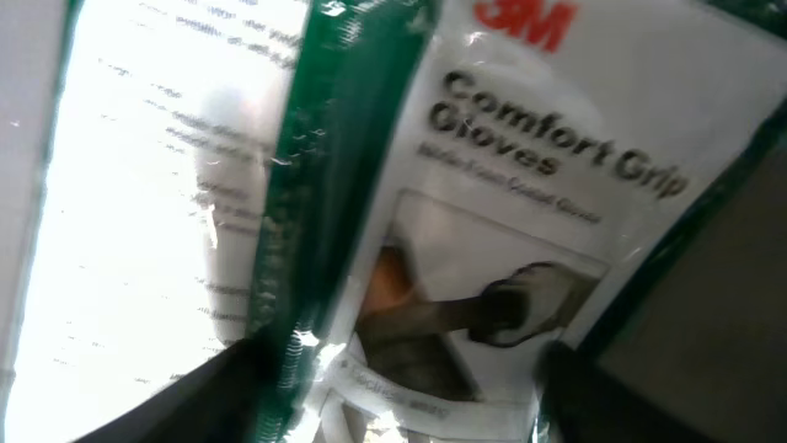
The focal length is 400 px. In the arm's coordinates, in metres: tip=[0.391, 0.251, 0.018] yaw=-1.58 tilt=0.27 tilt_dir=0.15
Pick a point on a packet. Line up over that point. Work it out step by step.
Packet: at (585, 106)
Going straight down, the gripper lands at: (392, 363)
Error right in the image: about 0.032 m
Error up in the image: about 0.058 m
Image right, in the arm's axes = (cos(yaw), sin(yaw)) = (cos(-1.58), sin(-1.58)) = (-0.009, -1.000)
Image up, in the arm's axes = (-sin(yaw), cos(yaw)) = (1.000, -0.009)
Move = error right * image right + error up * image up = 0.032 * (-0.009, -1.000) + 0.058 * (1.000, -0.009) = (0.058, -0.033) m
Target = tip + move = (0.391, 0.251) + (0.058, -0.033) = (0.449, 0.218) m
Length of the move = sqrt(0.058^2 + (-0.033)^2) = 0.067 m
Lined up already (within 0.02 m)? 0.067 >= 0.02, so no
